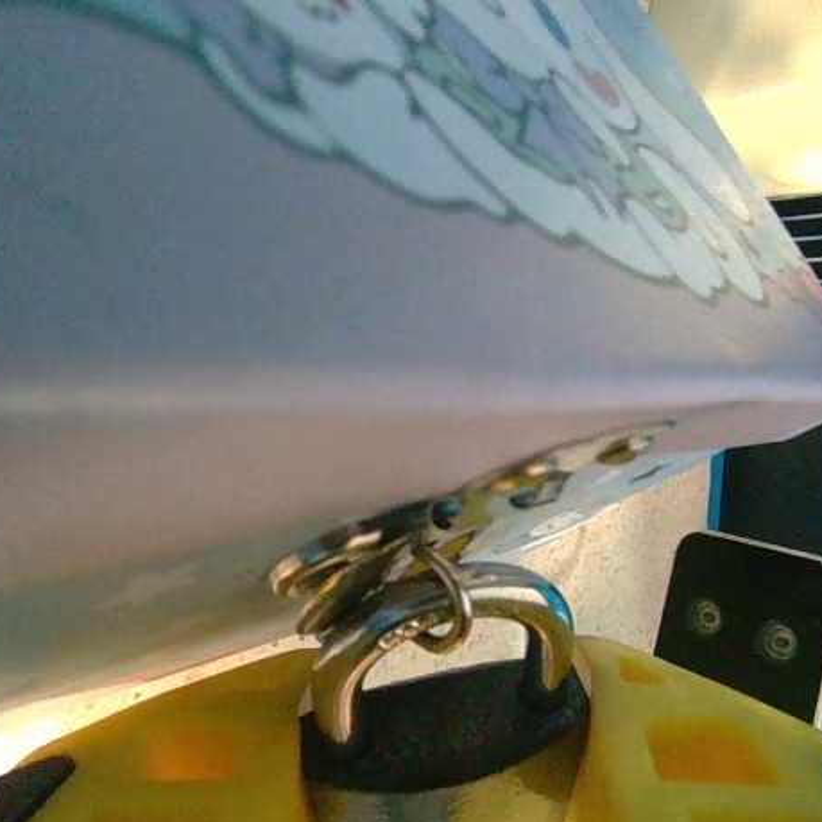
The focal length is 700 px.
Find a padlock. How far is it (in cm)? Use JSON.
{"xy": [452, 765], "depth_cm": 7.1}
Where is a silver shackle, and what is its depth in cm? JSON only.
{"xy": [411, 607], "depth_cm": 7.0}
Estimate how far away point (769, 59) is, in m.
0.342
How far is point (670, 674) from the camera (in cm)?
8.0
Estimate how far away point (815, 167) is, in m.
0.384
